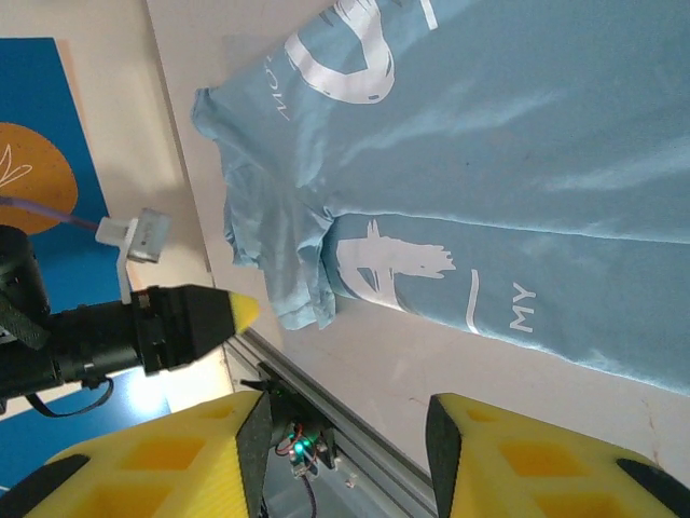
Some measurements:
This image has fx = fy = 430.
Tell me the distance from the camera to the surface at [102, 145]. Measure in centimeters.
It's about 66.9 cm away.

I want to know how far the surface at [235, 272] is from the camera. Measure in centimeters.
63.0 cm or so.

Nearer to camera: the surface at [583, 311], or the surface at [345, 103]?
That would be the surface at [583, 311].

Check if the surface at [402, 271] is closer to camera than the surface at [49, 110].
Yes.

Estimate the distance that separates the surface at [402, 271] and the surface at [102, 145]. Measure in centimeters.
Close to 60.0 cm.

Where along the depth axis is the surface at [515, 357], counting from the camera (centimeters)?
The camera is 23.2 cm from the surface at [515, 357].

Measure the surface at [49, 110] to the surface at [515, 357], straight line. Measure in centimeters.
Straight line: 71.5 cm.

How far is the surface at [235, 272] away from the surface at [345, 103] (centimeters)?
~39.8 cm

